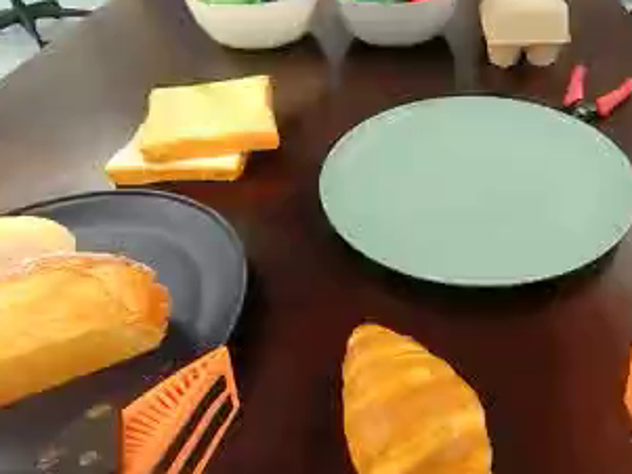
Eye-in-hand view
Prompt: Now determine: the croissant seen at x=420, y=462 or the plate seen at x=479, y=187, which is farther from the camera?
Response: The plate.

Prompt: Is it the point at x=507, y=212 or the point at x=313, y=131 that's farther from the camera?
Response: The point at x=313, y=131.

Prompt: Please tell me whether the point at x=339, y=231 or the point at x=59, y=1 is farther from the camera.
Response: The point at x=59, y=1.

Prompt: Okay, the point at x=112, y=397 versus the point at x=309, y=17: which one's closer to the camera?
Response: The point at x=112, y=397.

